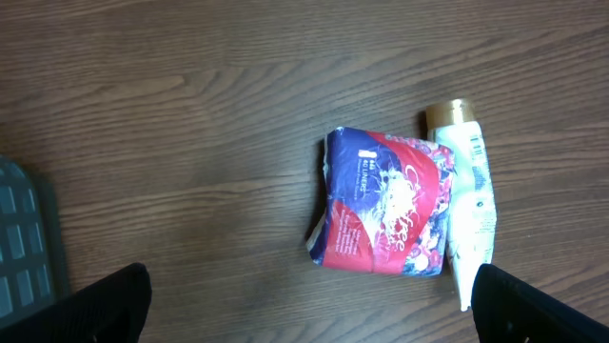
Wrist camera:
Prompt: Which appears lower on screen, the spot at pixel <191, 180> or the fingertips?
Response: the fingertips

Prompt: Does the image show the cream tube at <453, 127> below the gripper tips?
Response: no

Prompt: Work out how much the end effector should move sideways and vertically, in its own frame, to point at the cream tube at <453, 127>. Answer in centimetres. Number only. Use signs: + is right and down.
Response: (14.8, 2.4)

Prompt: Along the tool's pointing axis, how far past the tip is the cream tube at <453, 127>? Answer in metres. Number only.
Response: 0.230

